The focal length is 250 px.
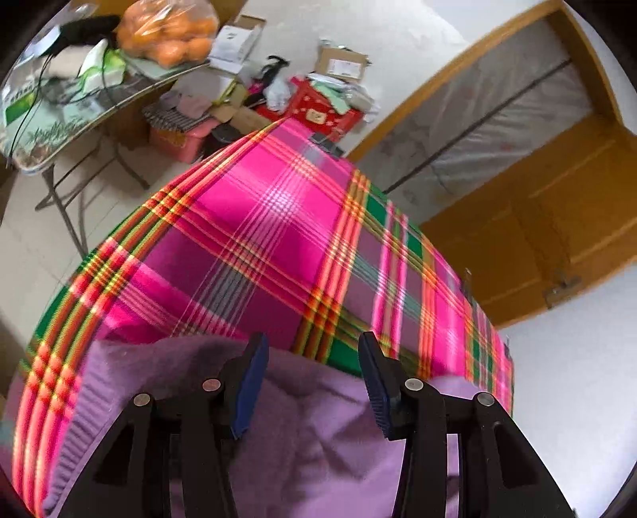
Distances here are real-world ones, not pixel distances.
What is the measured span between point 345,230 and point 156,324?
187mm

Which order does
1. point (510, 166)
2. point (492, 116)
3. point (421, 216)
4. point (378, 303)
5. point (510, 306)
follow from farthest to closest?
point (421, 216) > point (510, 166) > point (492, 116) > point (510, 306) > point (378, 303)

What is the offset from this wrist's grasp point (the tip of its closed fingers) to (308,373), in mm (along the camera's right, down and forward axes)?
(-5, 28, 14)

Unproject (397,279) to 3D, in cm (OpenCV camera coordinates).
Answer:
(8.8, 0.7, 25.9)

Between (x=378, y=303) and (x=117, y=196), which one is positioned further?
(x=117, y=196)

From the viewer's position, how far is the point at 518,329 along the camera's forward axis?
0.901m

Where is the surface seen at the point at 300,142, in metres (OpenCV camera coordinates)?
(-0.020, -0.156, 0.263)

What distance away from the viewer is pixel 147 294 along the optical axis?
0.382ft

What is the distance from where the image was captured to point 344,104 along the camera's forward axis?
0.774 m

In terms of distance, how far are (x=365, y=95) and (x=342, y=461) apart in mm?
1095

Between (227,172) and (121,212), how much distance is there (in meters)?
0.852

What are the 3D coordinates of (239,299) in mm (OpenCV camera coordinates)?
(-50, 16, 151)

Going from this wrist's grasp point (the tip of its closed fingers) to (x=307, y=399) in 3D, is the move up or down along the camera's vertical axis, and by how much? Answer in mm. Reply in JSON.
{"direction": "down", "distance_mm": 45}

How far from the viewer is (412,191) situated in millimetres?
1590

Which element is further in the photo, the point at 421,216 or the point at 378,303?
the point at 421,216

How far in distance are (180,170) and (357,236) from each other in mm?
1018

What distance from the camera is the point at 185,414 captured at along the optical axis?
58 mm

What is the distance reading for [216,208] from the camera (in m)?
0.165

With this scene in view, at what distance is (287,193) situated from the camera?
0.704ft

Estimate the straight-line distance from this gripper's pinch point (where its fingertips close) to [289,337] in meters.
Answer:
0.036

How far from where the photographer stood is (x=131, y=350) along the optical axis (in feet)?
0.290

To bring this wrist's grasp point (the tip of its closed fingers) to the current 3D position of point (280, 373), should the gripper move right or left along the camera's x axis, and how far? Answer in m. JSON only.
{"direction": "left", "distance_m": 0.021}

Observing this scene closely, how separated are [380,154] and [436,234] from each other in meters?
0.660

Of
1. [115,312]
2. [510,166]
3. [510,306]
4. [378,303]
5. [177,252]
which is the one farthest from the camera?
[510,166]

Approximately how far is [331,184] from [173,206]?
6.72 inches

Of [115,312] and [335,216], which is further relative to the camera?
[335,216]

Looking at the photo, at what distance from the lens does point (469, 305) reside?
364 millimetres
